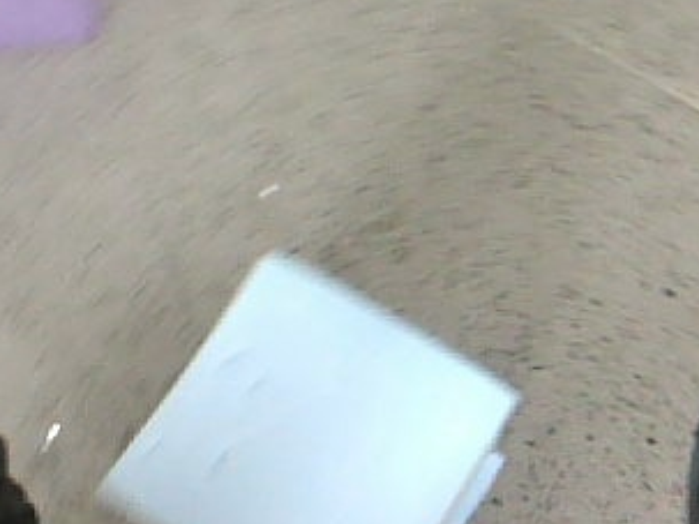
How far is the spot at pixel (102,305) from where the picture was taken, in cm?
35.4 cm
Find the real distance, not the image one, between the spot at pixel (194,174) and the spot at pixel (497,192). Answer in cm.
9.8 cm
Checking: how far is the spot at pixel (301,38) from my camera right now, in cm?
38.6 cm
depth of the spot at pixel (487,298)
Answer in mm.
351 mm
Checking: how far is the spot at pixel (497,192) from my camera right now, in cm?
36.4 cm
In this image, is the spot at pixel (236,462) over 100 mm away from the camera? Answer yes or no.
yes
